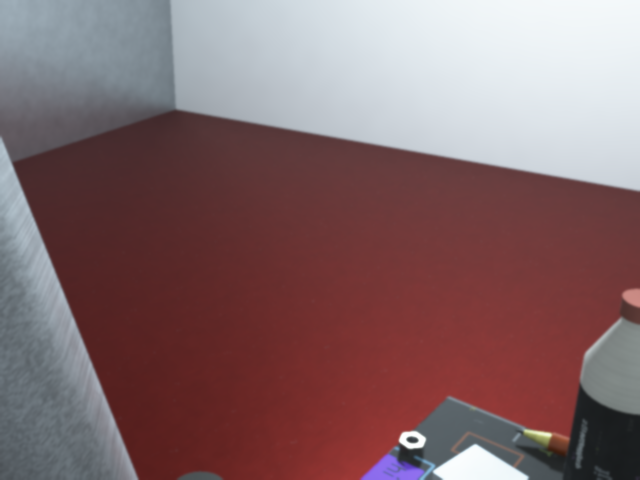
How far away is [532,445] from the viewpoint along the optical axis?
2.251 ft

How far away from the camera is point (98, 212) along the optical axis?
2.934 metres

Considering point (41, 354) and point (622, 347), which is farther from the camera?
point (622, 347)

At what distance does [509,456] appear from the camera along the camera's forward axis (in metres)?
0.672

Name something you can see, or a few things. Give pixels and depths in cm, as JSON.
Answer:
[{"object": "nut", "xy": [411, 444], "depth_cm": 66.7}]

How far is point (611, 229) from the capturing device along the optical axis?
2895 millimetres

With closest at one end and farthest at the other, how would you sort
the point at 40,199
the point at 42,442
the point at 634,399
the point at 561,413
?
the point at 42,442
the point at 634,399
the point at 561,413
the point at 40,199

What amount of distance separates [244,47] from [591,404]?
364.5cm

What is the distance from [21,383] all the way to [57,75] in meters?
3.659

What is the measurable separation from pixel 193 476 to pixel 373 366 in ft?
5.322

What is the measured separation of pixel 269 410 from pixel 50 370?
5.570ft

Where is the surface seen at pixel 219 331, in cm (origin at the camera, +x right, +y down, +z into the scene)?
(-27.3, 24.8, 215.9)

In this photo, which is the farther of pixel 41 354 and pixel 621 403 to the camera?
pixel 621 403

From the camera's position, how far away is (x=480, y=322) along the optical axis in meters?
2.237

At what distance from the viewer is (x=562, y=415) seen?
72.51 inches

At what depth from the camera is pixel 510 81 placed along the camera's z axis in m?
3.400

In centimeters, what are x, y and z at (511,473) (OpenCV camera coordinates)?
(13.9, 17.0, 57.9)

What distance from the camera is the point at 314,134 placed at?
3953 millimetres
